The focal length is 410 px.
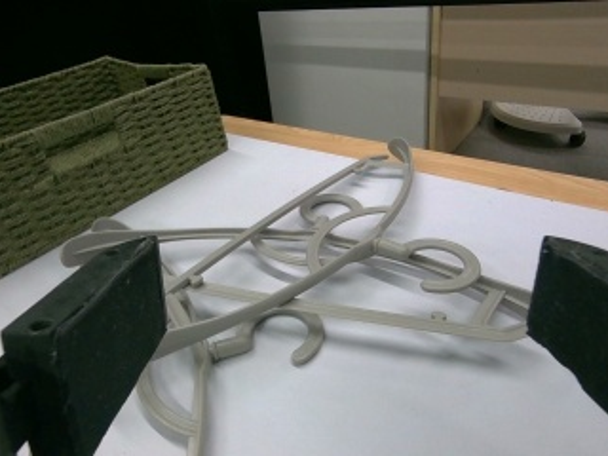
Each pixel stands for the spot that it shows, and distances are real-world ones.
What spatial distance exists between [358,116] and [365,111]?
46mm

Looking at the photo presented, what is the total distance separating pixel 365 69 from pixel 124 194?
1.291m

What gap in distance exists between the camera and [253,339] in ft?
1.000

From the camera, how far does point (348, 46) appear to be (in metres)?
1.560

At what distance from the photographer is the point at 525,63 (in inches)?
48.92

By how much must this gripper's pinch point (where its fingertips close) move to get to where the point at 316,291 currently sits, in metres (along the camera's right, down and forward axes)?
(0.000, 0.045, 0.225)

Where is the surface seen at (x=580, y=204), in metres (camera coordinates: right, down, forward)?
(0.277, -0.024, 0.408)

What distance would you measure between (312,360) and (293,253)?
0.400ft

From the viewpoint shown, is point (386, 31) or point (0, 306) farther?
point (386, 31)

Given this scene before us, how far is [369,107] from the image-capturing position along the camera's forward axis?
163.8 centimetres

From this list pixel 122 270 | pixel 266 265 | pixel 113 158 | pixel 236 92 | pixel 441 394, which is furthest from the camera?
pixel 236 92

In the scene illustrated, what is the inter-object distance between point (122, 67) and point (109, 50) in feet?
1.686

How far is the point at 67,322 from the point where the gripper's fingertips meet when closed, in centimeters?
6.9

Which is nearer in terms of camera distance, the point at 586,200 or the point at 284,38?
the point at 586,200

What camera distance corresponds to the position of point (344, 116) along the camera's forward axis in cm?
173.7

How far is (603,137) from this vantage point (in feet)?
5.383

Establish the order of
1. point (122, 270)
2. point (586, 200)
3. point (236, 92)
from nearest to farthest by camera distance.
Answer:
point (122, 270)
point (586, 200)
point (236, 92)

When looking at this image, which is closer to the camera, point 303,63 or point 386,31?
point 386,31

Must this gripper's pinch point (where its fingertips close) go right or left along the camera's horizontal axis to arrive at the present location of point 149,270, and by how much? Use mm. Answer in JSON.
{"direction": "left", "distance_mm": 42}

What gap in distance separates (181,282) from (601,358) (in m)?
0.316

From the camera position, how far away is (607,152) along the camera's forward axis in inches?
61.01

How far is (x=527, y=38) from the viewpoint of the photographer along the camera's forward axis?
3.963ft

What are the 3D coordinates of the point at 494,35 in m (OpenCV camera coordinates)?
(0.589, -0.595, 1.258)

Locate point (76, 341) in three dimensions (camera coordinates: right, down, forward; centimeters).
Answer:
(-3.3, 1.7, 6.0)

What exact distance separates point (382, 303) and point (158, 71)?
495mm

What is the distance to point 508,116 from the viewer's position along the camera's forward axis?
5.574 ft

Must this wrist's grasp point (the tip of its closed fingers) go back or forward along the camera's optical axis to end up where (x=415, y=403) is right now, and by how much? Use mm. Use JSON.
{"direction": "forward", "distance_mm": 135}
